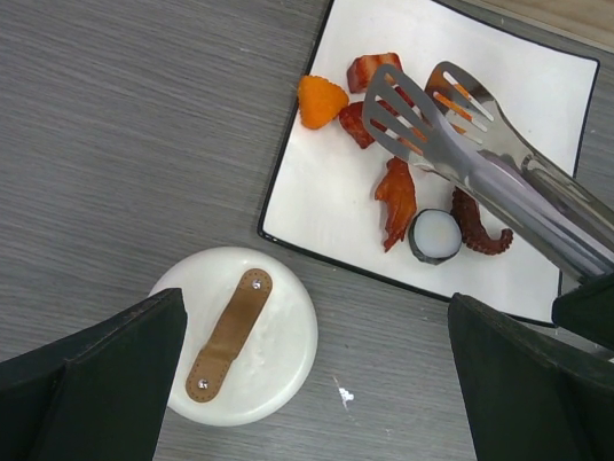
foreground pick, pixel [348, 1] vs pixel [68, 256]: pixel [68, 256]
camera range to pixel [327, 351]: 29.2 cm
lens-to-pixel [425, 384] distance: 29.9 cm
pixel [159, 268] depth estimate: 28.4 cm
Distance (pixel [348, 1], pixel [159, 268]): 22.8 cm
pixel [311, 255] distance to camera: 28.3 cm
